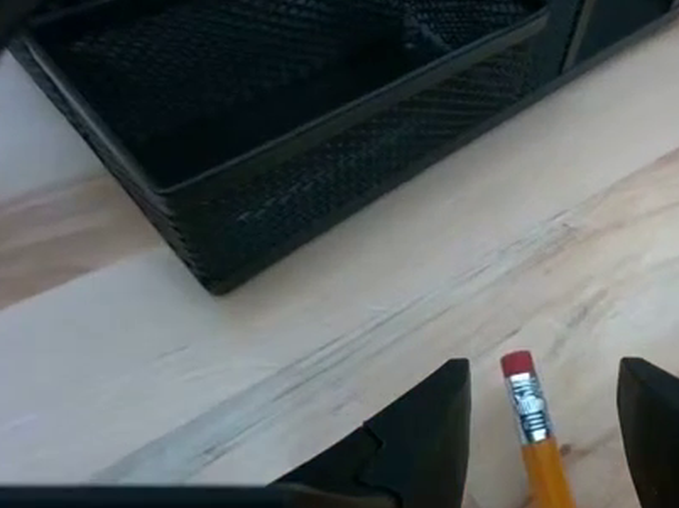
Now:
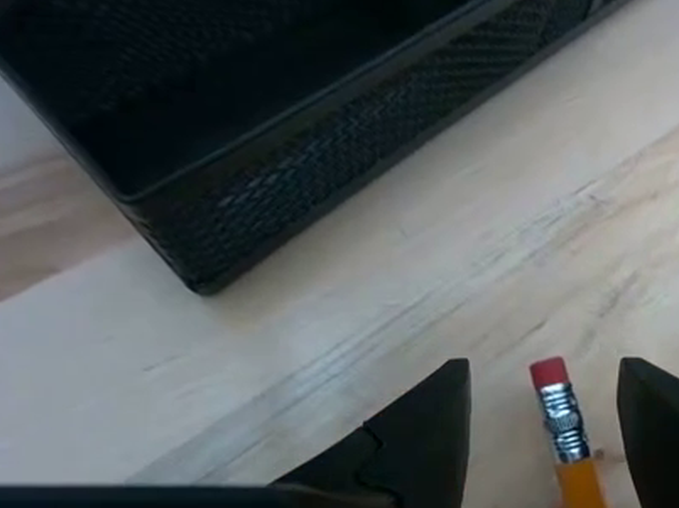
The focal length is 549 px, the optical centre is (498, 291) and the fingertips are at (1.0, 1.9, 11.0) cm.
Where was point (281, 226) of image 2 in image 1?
[287, 237]
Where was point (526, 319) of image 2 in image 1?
[502, 327]
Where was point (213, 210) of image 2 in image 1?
[231, 212]
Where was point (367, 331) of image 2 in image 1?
[358, 332]
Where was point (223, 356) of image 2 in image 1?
[228, 349]
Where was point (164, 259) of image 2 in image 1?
[183, 259]
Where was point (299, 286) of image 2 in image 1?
[300, 290]
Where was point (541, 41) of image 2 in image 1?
[519, 92]
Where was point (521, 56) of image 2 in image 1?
[502, 103]
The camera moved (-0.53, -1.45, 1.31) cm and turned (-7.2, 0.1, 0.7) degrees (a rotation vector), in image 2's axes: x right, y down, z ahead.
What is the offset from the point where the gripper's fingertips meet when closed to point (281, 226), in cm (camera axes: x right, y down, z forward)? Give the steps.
In image 1: (287, 237)
Lens distortion: small
Corrected for the turn = (287, 237) rotated by (7.2, -0.1, -0.7) degrees = (281, 169)
Parallax in y = 169 - 226 = -57 px
Pixels from centre = 169 - 291 = -122 px
Depth = (focal length * move down - pixels from centre * move ahead) / parallax = (549 * (-1.45) - (-122) * 1.31) / (-57) = (-796.05 - (-159.82)) / (-57) = -636.23 / (-57) = 11.2 cm
Right of the camera = (x - centre x) * depth / focal length = (281 - 498) * 11.2 / 549 = -4.4 cm
Down from the camera = (y - centre y) * depth / focal length = (226 - 291) * 11.2 / 549 = -1.3 cm
Offset = (right, down, depth) - fingertips = (-4.4, -1.3, 11.2) - (1.0, 1.9, 11.0) = (-5.4, -3.2, 0.2) cm
Between the fingers? no
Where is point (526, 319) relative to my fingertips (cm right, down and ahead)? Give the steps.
In image 1: (502, 327)
Lens distortion: small
Corrected for the turn = (502, 327) rotated by (7.2, -0.1, -0.7) degrees = (501, 258)
Parallax in y = 258 - 319 = -61 px
Pixels from centre = 258 - 291 = -33 px
Depth = (focal length * move down - pixels from centre * move ahead) / parallax = (549 * (-1.45) - (-33) * 1.31) / (-61) = (-796.05 - (-43.23)) / (-61) = -752.82 / (-61) = 12.3 cm
Right of the camera = (x - centre x) * depth / focal length = (526 - 498) * 12.3 / 549 = 0.6 cm
Down from the camera = (y - centre y) * depth / focal length = (319 - 291) * 12.3 / 549 = 0.6 cm
Offset = (right, down, depth) - fingertips = (0.6, 0.6, 12.3) - (1.0, 1.9, 11.0) = (-0.4, -1.3, 1.3) cm
Between the fingers? no
